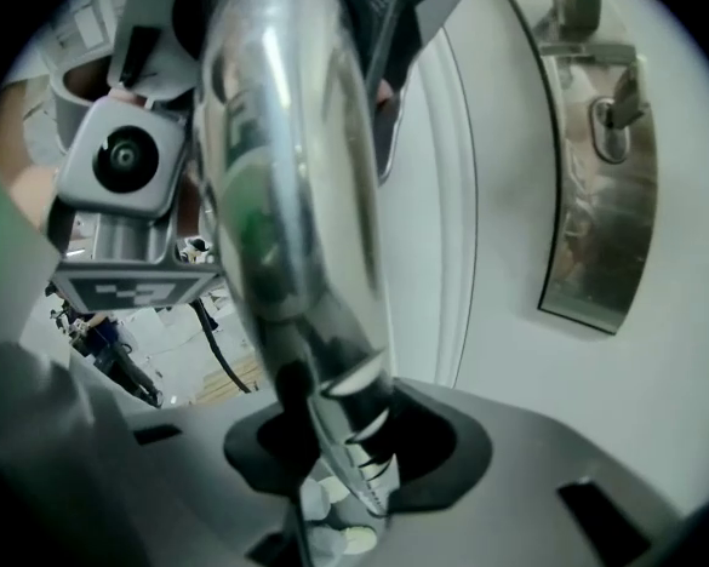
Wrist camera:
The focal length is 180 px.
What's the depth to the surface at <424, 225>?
Its depth is about 159 mm.
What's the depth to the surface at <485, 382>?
Its depth is about 172 mm.
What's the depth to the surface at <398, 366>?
Its depth is about 271 mm.
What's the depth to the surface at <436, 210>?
Its depth is about 146 mm.
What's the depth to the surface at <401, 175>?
Its depth is about 151 mm.
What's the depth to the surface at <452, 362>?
Its depth is about 200 mm.
